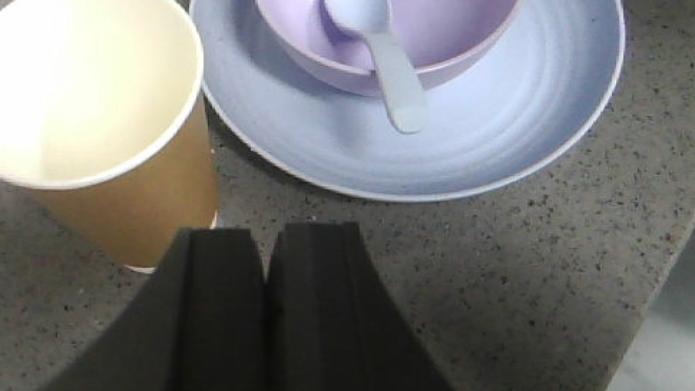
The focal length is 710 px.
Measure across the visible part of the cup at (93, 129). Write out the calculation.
Actual size ~ 8.3 cm
Edge pixels: (43, 203), (179, 6)
Size in the image = sqrt((179 - 43)**2 + (203 - 6)**2) = 239 px
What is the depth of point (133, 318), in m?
0.09
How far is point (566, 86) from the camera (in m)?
0.35
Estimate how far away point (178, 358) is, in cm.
8.0
